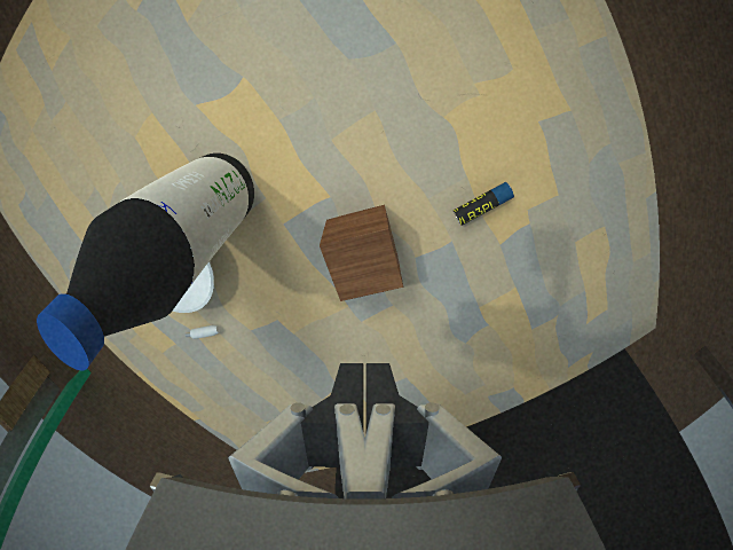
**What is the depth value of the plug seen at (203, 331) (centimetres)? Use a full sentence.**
The plug seen at (203, 331) lies at roughly 31.0 cm from the camera.

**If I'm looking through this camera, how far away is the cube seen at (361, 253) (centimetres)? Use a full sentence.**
The depth of the cube seen at (361, 253) is 22.1 cm.

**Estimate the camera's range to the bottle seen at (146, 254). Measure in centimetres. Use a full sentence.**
Along the camera's viewing axis, the bottle seen at (146, 254) is 12.0 cm out.

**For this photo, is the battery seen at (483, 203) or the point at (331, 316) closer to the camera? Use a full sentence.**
Of the battery seen at (483, 203) and the point at (331, 316), the camera is closer to the battery seen at (483, 203).

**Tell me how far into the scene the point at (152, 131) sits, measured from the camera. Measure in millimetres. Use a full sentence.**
Measured from the camera, the point at (152, 131) is 212 mm away.

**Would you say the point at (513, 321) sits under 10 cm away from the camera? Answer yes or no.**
no

